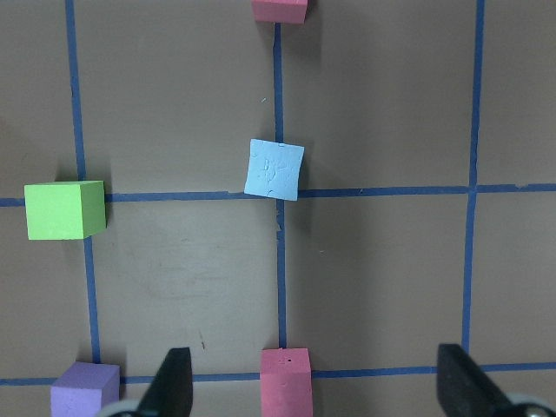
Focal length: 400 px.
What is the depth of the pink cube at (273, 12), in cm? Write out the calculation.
Real size ≈ 5.8 cm
Edge pixels: (254, 12), (306, 12)
Size in pixels = 306 - 254 = 52 px
Distance = focal length × real size / size in pixels = 400 × 5.8 / 52 = 44.6 cm
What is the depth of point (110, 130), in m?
0.485
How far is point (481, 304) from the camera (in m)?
0.523
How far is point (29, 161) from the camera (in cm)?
48.7
